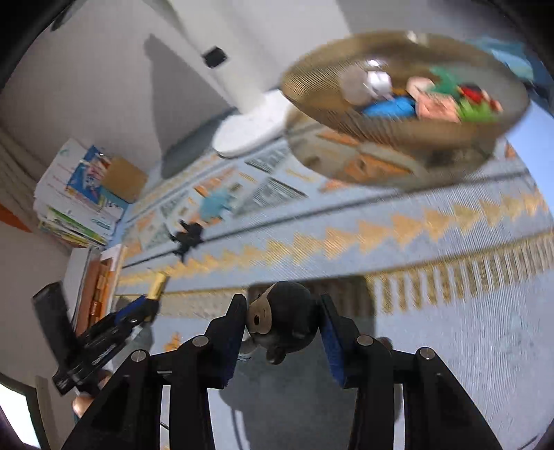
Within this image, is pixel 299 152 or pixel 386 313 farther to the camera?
pixel 299 152

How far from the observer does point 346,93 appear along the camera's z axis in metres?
0.202

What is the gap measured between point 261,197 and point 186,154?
0.296 metres

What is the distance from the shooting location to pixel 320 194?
0.609 ft

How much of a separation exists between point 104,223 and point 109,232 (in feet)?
0.107

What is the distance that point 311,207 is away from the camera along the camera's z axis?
0.184 meters

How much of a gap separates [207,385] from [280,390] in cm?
9.0

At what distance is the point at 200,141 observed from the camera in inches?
15.26

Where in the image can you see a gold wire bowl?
(311, 100)

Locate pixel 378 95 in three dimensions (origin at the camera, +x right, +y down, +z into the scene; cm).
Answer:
(11.7, -17.7, 18.7)

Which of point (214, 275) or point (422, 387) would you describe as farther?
point (214, 275)

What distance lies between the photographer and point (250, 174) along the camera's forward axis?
0.249m

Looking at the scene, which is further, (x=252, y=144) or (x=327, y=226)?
(x=252, y=144)

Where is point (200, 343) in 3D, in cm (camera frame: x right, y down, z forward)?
(-3.0, 3.7, 7.1)

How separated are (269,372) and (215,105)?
1.508 ft

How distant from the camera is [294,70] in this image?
0.194m

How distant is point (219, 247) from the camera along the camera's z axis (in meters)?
0.219

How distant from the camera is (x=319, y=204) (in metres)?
0.182
